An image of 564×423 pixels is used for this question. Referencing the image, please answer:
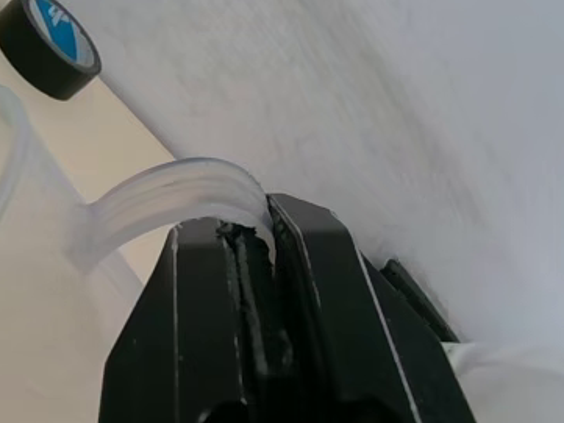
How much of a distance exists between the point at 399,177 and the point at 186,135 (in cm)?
27.6

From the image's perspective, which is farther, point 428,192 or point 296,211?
point 428,192

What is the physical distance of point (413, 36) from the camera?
2.347 feet

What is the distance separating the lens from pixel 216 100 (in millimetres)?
735

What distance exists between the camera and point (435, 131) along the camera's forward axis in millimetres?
787

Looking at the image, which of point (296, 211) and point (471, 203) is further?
point (471, 203)

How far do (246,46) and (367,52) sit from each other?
138mm

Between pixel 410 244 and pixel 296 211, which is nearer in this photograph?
pixel 296 211

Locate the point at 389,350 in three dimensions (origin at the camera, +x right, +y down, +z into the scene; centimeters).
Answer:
(1.1, 1.4, 6.5)

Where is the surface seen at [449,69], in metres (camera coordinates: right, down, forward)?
(0.187, -0.161, 0.740)

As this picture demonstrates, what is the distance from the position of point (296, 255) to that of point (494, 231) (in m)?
0.850

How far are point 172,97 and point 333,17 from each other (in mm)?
201

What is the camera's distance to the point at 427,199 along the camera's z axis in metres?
0.838

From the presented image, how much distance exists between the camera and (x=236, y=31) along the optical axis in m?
0.696

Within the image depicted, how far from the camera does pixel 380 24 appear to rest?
0.706 metres

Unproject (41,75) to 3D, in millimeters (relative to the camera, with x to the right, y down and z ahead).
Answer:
(-219, -125, 546)

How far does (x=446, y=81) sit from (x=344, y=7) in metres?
0.151

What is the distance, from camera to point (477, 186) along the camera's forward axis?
83.4 cm

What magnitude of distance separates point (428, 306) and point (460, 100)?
28.7cm

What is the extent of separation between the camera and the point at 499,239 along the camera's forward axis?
34.66 inches

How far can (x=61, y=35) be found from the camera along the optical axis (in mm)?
605
